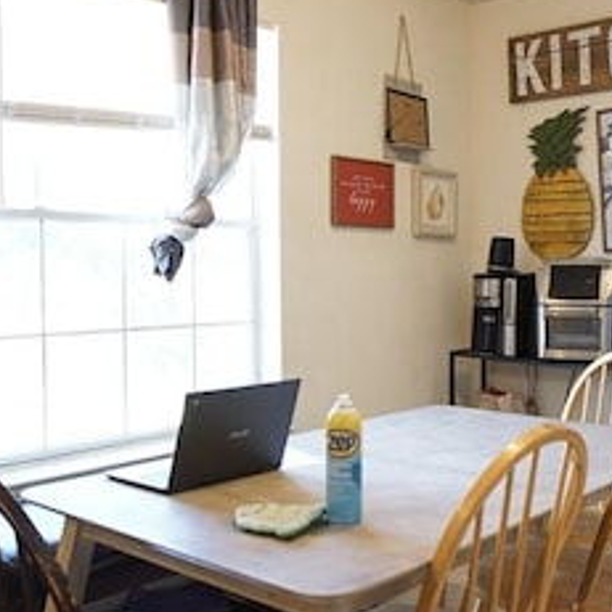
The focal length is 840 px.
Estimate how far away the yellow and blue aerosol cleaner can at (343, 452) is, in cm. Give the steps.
Edge pixels: (343, 394), (343, 526)
Physical size ≈ 23.6 cm
Apparent size = 526 - 394 = 132 px
Depth = focal length · physical size / apparent size = 840 · 23.6 / 132 = 150.2 cm
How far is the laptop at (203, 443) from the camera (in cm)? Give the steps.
Edge pixels: (109, 474), (288, 438)
Physical size ≈ 38.0 cm
Apparent size = √((288 - 109)² + (474 - 438)²) = 183 px
Depth = focal length · physical size / apparent size = 840 · 38.0 / 183 = 174.4 cm
